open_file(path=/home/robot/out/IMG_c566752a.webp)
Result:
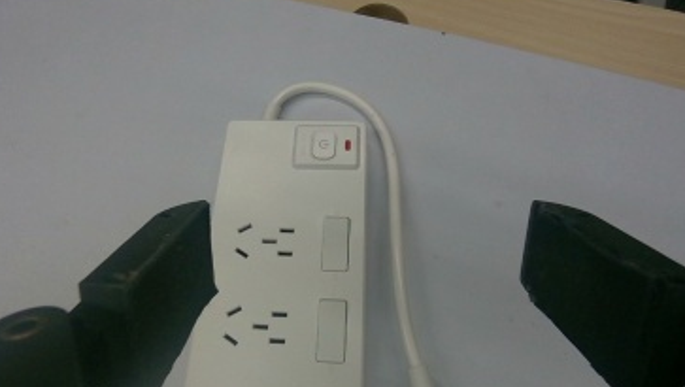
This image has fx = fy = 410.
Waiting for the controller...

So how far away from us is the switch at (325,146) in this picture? 23.9 centimeters.
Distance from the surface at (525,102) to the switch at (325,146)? 14.2 centimeters.
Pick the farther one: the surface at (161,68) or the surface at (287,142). The surface at (161,68).
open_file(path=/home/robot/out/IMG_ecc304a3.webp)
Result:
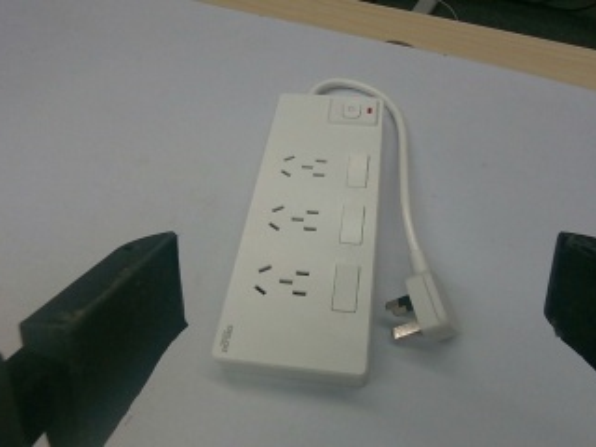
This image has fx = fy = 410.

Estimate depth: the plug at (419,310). 21.9 centimeters.
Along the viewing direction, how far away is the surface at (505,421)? 21.2 centimeters.
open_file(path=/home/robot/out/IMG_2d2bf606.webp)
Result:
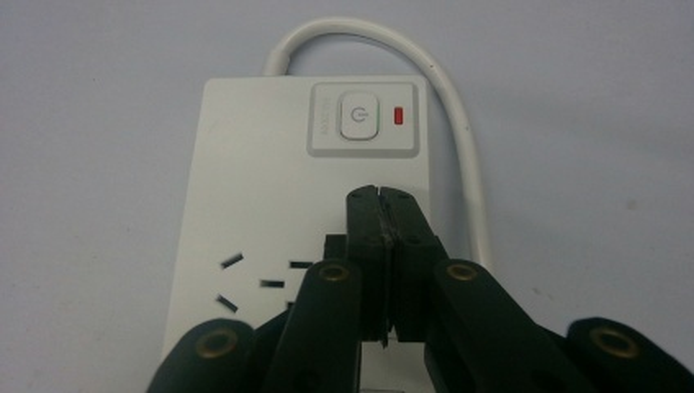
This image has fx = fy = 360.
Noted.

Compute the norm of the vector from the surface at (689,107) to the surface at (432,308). 15.8 centimeters.
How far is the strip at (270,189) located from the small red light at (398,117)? 5.1 centimeters.
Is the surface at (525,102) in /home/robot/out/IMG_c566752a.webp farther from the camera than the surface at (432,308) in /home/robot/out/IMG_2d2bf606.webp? Yes.
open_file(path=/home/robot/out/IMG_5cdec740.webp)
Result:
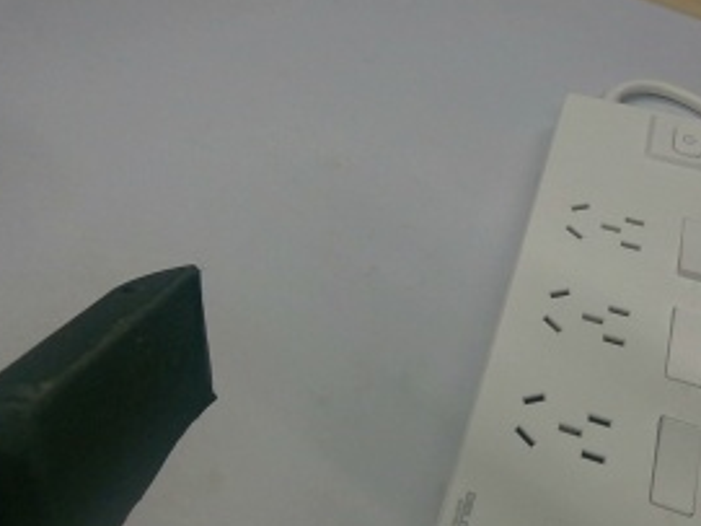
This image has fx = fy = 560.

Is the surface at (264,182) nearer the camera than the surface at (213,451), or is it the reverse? The surface at (213,451).
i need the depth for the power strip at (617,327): 20.3 centimeters.
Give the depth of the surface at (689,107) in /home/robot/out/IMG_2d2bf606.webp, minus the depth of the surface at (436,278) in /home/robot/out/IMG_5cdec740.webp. -10.8 centimeters.
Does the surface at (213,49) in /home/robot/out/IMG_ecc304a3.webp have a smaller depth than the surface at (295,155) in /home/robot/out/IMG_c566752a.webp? No.
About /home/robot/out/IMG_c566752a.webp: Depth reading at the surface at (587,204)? 25.0 centimeters.
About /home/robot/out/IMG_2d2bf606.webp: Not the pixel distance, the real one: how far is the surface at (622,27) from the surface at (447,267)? 16.4 centimeters.
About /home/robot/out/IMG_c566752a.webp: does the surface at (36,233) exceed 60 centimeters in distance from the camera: No.
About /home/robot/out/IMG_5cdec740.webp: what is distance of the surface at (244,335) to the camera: 25.2 centimeters.
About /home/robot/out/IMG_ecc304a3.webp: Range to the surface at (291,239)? 25.8 centimeters.
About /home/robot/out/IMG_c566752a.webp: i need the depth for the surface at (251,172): 23.7 centimeters.
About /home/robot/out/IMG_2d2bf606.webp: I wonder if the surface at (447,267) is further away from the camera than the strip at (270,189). No.
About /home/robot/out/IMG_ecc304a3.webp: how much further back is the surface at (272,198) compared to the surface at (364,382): 5.6 centimeters.
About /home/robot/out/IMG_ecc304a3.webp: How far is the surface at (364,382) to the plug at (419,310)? 5.1 centimeters.
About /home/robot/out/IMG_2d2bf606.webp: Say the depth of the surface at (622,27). 15.6 centimeters.
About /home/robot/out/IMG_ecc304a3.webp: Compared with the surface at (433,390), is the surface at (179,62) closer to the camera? No.
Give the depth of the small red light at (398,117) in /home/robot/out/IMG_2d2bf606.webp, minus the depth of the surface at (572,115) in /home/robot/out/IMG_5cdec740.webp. -13.6 centimeters.
